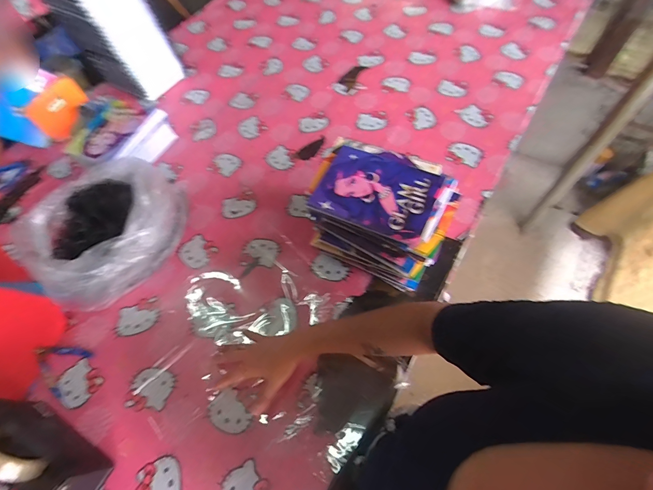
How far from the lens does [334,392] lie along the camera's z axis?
1.862 ft

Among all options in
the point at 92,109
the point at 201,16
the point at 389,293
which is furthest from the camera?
the point at 201,16

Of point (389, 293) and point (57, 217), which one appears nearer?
point (389, 293)

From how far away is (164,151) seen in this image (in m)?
0.90

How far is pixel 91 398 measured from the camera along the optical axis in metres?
0.59

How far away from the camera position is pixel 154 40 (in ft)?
3.14

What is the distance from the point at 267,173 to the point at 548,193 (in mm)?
2245

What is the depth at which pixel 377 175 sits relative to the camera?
567 millimetres

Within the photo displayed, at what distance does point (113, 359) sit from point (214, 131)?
623 mm

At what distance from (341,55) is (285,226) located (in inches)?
26.74

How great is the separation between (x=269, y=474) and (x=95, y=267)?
464mm

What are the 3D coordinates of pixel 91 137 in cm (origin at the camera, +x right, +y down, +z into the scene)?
(-59.6, -27.4, 82.8)

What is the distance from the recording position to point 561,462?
0.635ft

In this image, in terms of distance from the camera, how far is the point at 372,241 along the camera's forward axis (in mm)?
560

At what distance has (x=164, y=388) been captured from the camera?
592 millimetres

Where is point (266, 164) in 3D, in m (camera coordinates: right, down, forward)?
(-0.156, -0.207, 0.848)

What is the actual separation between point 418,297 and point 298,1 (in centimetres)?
127.7

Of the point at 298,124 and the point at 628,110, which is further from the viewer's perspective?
the point at 628,110

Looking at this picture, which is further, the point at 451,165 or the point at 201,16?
the point at 201,16

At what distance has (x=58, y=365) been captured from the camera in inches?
24.58

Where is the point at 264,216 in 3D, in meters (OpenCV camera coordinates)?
(-0.145, -0.066, 0.765)

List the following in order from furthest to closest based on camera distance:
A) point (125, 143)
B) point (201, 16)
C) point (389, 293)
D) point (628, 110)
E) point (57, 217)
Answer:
1. point (628, 110)
2. point (201, 16)
3. point (125, 143)
4. point (57, 217)
5. point (389, 293)

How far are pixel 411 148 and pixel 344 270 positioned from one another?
0.41m
